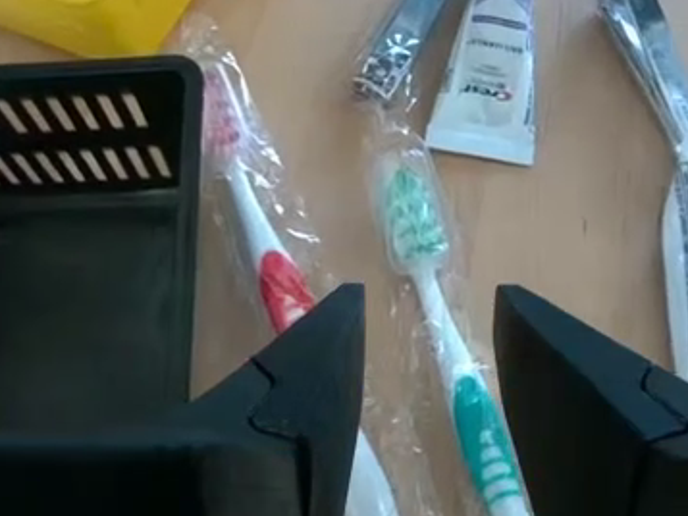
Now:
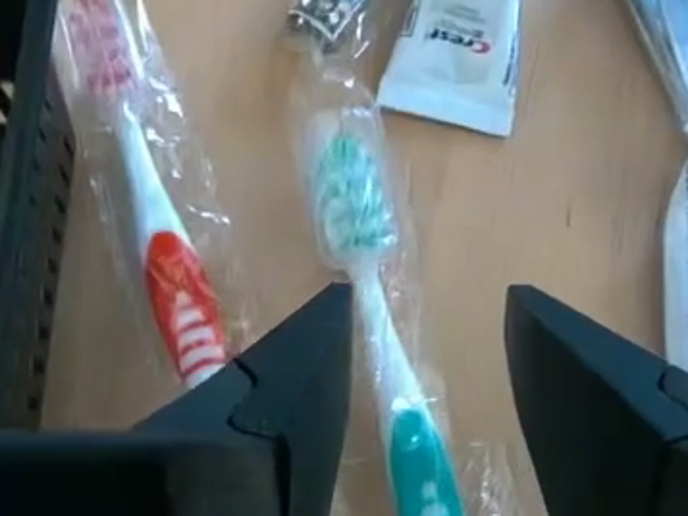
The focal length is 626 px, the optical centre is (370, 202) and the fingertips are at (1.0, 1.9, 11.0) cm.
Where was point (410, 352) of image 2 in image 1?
[464, 331]
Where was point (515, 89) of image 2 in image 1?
[534, 127]
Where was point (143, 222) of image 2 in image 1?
[255, 245]
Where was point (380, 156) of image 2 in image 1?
[432, 185]
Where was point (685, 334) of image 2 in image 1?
[683, 309]
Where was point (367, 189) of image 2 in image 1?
[423, 210]
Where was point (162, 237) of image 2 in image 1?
[271, 255]
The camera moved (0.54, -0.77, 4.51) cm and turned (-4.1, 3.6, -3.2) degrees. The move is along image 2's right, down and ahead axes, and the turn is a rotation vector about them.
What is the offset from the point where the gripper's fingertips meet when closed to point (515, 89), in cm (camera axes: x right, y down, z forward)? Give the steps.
Same point in image 1: (534, 127)
Lens distortion: small, but the parallax is too slight for a reliable depth
Depth by eye ≈ 17.0 cm
Right of the camera = (x - centre x) × depth / focal length = (515 - 370) × 17.0 / 626 = 3.9 cm
Down from the camera = (y - centre y) × depth / focal length = (89 - 202) × 17.0 / 626 = -3.1 cm
Offset = (right, down, depth) - fingertips = (3.9, -3.1, 17.0) - (1.0, 1.9, 11.0) = (2.9, -5.0, 6.0) cm
Is that point where the fingertips would close? no
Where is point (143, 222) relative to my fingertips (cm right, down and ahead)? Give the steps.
Same point in image 1: (255, 245)
Lens distortion: small
Corrected for the turn = (255, 245) rotated by (4.1, -3.6, 3.2) degrees = (213, 193)
Shift in x = 213 - 143 = 70 px
Pixels from centre = 213 - 370 = -157 px
Depth = (focal length × move right - pixels from centre × move ahead) / shift = (626 × 0.54 - (-157) × 4.51) / 70 = (338.04 - (-708.07)) / 70 = 1046.11 / 70 = 14.9 cm
Right of the camera = (x - centre x) × depth / focal length = (143 - 370) × 14.9 / 626 = -5.4 cm
Down from the camera = (y - centre y) × depth / focal length = (222 - 202) × 14.9 / 626 = 0.5 cm
Offset = (right, down, depth) - fingertips = (-5.4, 0.5, 14.9) - (1.0, 1.9, 11.0) = (-6.4, -1.4, 3.9) cm
Is that point where the fingertips would close? no
